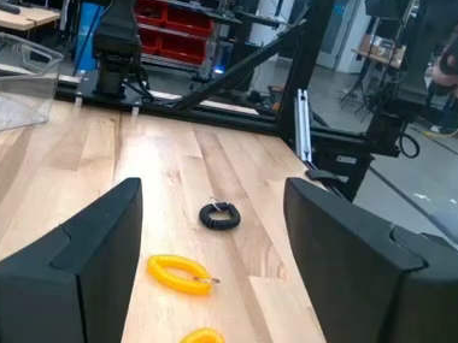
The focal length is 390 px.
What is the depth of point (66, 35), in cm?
369.2
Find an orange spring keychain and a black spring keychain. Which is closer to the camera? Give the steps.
Orange spring keychain: at (197, 287), depth ≈ 34.5 cm
Black spring keychain: at (216, 224), depth ≈ 44.6 cm
Comparison: 34.5 < 44.6
Answer: orange spring keychain
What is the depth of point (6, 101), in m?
0.56
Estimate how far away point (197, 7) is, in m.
3.57
